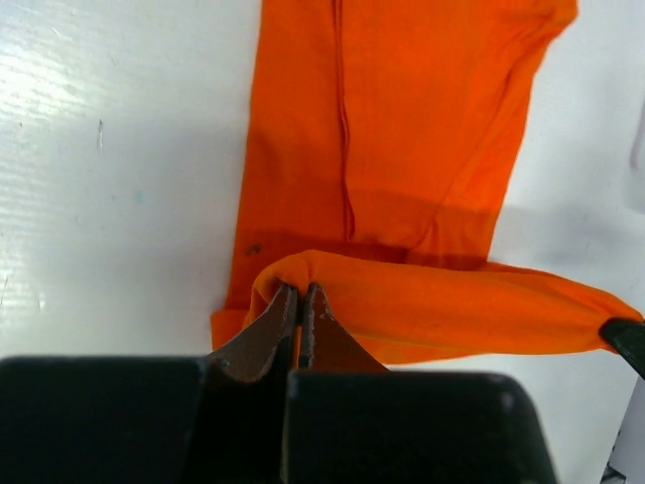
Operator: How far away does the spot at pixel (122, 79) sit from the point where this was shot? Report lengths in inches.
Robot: 7.1
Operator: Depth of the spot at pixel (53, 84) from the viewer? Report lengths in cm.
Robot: 16.8
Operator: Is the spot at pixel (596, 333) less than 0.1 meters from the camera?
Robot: No
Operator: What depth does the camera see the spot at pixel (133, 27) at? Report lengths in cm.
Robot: 17.7
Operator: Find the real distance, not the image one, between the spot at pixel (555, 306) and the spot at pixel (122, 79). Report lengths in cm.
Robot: 25.6
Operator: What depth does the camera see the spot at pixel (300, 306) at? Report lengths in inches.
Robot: 4.9
